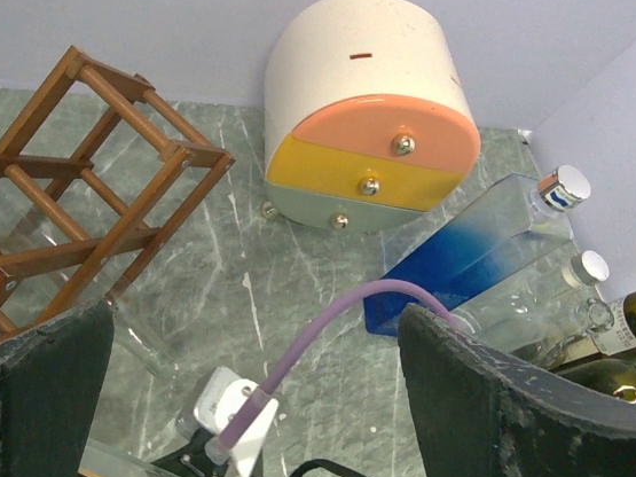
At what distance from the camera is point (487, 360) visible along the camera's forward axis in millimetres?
99

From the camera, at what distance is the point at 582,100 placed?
0.933 m

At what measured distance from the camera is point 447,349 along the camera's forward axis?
4.34 inches

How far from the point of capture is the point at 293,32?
578 millimetres

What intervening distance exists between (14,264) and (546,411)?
311mm

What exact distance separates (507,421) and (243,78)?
2.229ft

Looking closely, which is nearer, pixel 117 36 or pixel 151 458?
pixel 151 458

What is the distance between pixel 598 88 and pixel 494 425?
97.9 centimetres

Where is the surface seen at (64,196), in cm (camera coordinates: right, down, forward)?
(-30.0, -5.0, 56.1)

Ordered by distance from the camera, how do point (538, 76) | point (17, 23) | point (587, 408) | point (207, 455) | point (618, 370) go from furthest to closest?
point (538, 76)
point (17, 23)
point (618, 370)
point (207, 455)
point (587, 408)

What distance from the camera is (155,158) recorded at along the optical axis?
0.638m

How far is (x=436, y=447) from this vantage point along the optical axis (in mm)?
117

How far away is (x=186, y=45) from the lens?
2.051 feet

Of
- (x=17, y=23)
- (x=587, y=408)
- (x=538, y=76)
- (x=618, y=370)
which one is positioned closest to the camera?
(x=587, y=408)

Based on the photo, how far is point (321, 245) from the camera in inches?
26.63

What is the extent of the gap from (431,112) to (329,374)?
0.315m

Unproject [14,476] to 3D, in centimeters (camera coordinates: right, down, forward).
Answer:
(-5.6, 4.4, 8.5)

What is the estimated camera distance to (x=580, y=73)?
0.892 metres

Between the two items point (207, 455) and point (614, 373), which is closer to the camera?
point (207, 455)

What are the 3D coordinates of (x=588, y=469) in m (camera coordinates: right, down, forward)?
(0.034, 0.029, 0.064)

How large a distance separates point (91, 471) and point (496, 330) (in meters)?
0.451

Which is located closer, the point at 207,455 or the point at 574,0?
the point at 207,455

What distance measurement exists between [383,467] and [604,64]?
760 mm
